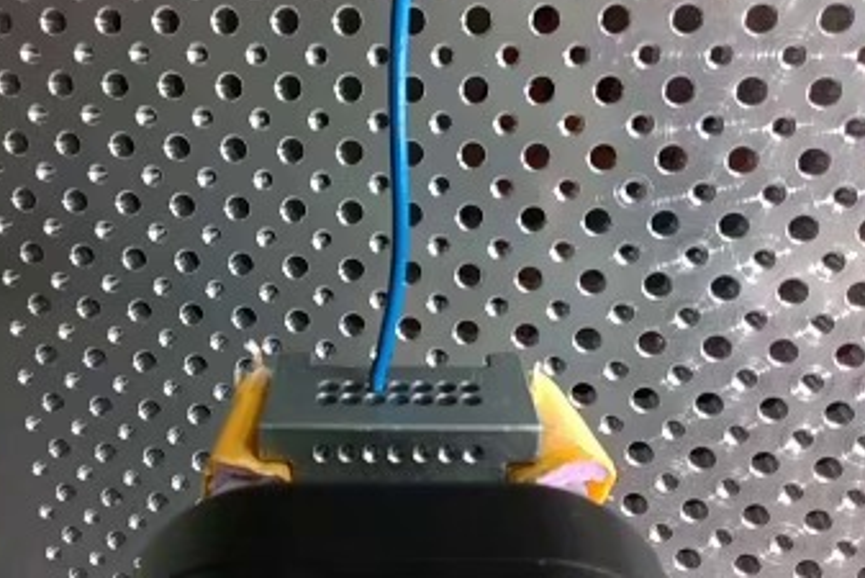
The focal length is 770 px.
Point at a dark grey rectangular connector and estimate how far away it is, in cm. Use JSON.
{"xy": [450, 425], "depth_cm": 11.0}
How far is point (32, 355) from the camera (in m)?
0.299
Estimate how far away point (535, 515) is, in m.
0.082
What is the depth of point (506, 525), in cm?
8.1
